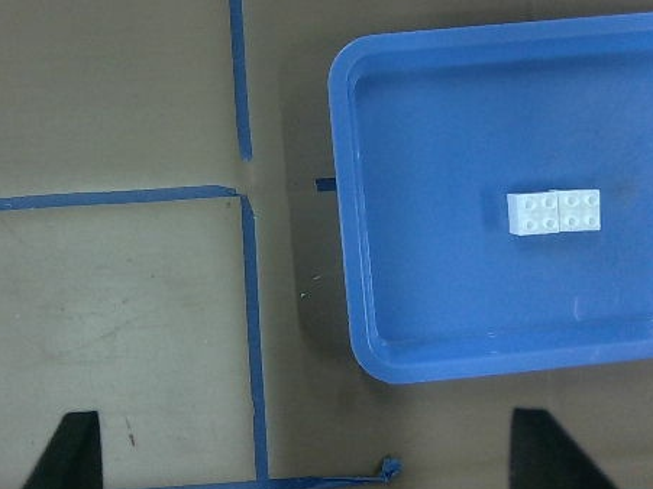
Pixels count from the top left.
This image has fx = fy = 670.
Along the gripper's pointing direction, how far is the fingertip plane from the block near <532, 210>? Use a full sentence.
Measured along the approach axis, the fingertips are short of the block near <532, 210> by 35.7 centimeters.
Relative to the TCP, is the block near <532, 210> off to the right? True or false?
True.
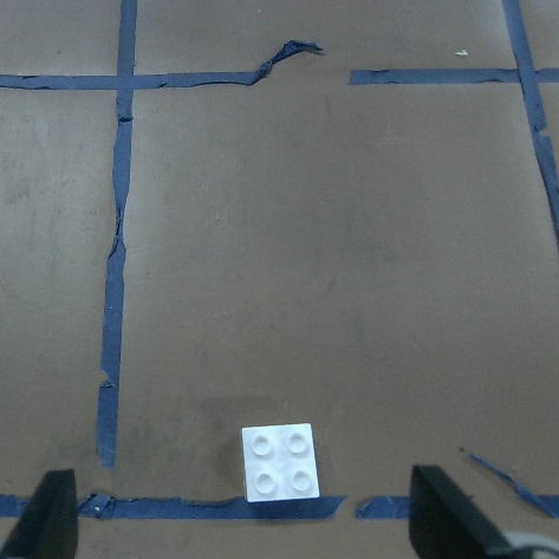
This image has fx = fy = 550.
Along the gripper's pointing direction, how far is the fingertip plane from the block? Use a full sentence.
Measured along the approach axis, the fingertips are short of the block by 8.3 centimeters.
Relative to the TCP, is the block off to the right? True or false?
True.
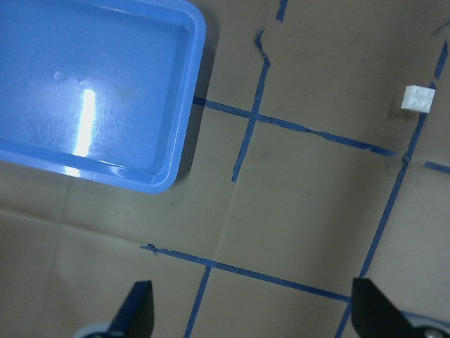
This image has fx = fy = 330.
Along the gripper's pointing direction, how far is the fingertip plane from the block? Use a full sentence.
Measured along the approach axis, the fingertips are short of the block by 30.0 centimeters.
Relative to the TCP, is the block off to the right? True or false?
True.
